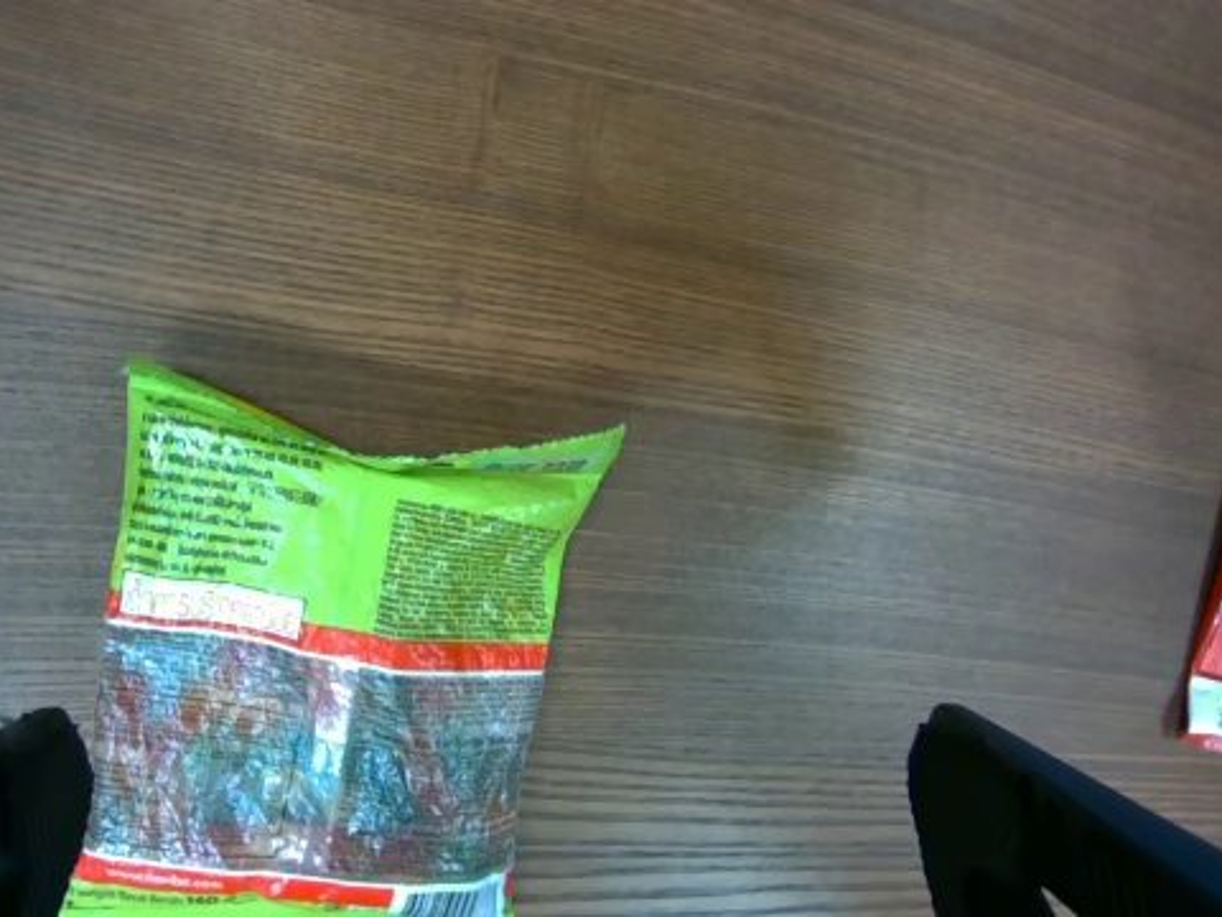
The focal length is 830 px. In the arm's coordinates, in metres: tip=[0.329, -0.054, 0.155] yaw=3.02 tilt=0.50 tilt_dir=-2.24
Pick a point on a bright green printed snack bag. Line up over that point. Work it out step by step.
Bright green printed snack bag: pixel (334, 576)
Where the gripper would land: (364, 563)
Gap right in the picture ≈ -0.008 m
Gap up in the picture ≈ -0.004 m
Picture right, in the arm's axes = (cos(yaw), sin(yaw)) = (cos(3.02), sin(3.02)) = (-0.993, 0.121)
Picture up, in the arm's axes = (-sin(yaw), cos(yaw)) = (-0.121, -0.993)
Move = gap right × picture right + gap up × picture up = -0.008 × (-0.993, 0.121) + (-0.004) × (-0.121, -0.993) = (0.008, 0.003) m
Goal = tip + move = (0.329, -0.054) + (0.008, 0.003) = (0.337, -0.051) m
Length of the move = √(0.008² + 0.003²) = 0.009 m
Lined up before the move (within 0.02 m)? 0.009 < 0.02, so yes
